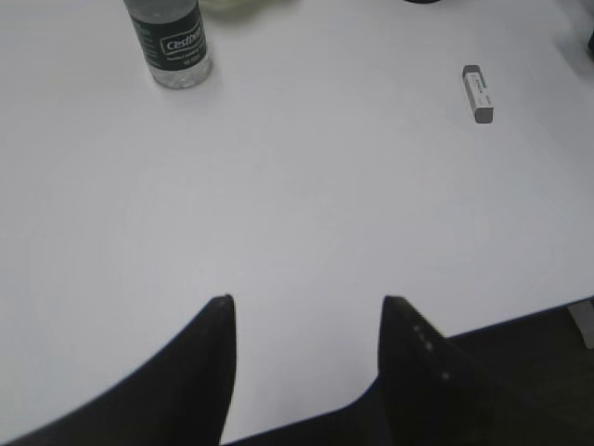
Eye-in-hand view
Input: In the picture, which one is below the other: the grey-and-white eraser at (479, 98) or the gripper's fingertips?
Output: the gripper's fingertips
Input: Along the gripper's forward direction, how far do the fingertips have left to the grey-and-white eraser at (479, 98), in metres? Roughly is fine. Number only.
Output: 0.34
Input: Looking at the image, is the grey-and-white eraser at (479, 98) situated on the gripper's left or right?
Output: right
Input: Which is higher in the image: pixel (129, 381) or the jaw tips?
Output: the jaw tips
